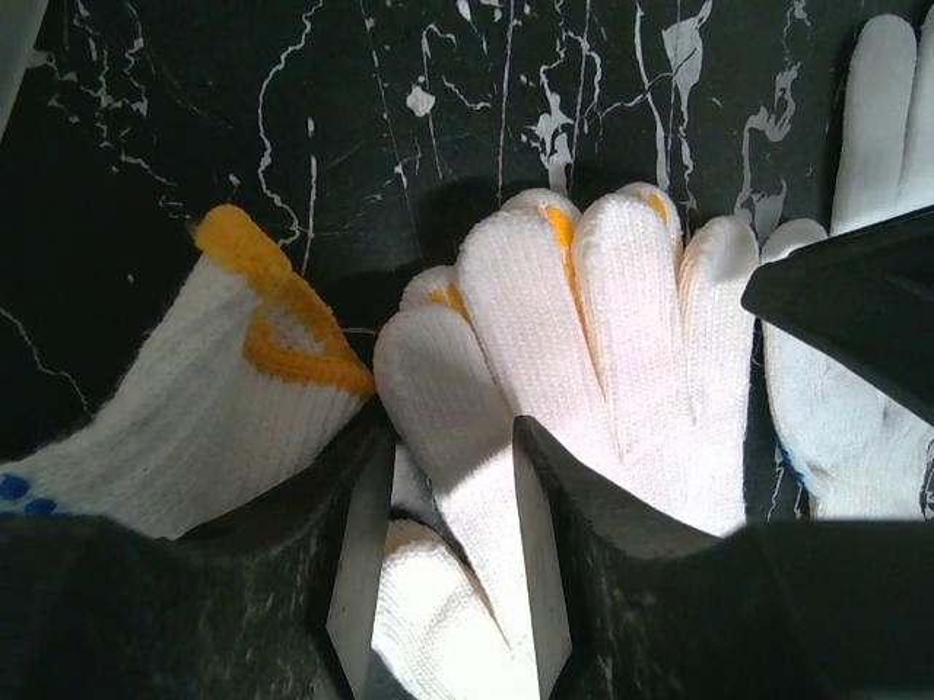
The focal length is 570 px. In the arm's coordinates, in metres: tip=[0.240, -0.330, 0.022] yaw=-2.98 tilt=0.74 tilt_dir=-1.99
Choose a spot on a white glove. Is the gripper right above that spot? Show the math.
White glove: at (581, 324)
Spot straight below the gripper: (453, 426)
Offset right in the image ≈ 0.037 m
Offset up in the image ≈ 0.024 m
Image right, in the arm's axes = (cos(yaw), sin(yaw)) = (cos(-2.98), sin(-2.98)) = (-0.987, -0.161)
Image up, in the arm's axes = (-sin(yaw), cos(yaw)) = (0.161, -0.987)
Move = offset right × image right + offset up × image up = 0.037 × (-0.987, -0.161) + 0.024 × (0.161, -0.987) = (-0.033, -0.030) m
Target = tip + move = (0.240, -0.330) + (-0.033, -0.030) = (0.207, -0.360) m
Distance to move = √((-0.033)² + (-0.030)²) = 0.045 m
Lined up (within 0.02 m)? 0.045 ≥ 0.02, so no
